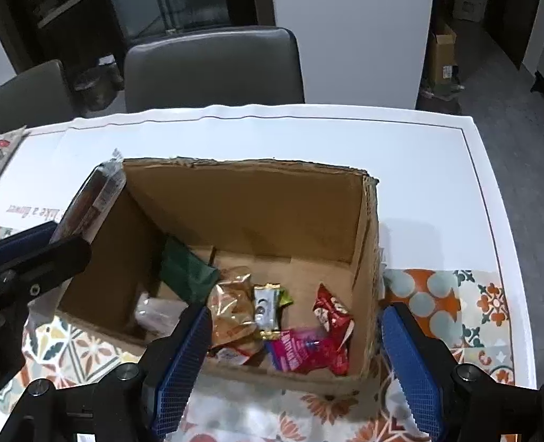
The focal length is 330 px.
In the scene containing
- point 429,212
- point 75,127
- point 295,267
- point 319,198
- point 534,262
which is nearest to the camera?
point 319,198

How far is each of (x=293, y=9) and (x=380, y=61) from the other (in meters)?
0.399

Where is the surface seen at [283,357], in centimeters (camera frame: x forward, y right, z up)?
(27.5, 0.9, -12.2)

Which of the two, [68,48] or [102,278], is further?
[68,48]

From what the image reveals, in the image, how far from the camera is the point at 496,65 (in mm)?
1839

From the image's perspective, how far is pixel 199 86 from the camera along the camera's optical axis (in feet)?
1.886

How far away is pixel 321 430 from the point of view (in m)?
0.255

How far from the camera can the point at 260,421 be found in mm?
267

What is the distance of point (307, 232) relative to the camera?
300 mm

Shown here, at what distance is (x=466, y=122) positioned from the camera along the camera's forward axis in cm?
45.9

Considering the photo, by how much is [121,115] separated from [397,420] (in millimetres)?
672

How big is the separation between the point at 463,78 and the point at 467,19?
1361mm

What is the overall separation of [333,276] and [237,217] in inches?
4.57

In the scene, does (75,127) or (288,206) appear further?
(75,127)

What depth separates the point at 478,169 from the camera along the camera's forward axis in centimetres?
40.1

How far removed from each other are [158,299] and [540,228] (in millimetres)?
1476

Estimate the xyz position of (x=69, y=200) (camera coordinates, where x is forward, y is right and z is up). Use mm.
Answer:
(477, -344, 34)

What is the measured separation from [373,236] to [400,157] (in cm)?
28.2

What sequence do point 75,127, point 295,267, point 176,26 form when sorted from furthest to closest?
point 176,26 > point 75,127 > point 295,267

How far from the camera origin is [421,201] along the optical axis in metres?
0.384

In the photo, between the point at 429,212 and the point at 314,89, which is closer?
the point at 429,212

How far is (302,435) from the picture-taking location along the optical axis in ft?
0.833

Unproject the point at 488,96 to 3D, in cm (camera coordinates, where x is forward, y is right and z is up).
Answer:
(160.9, 133.6, 78.2)
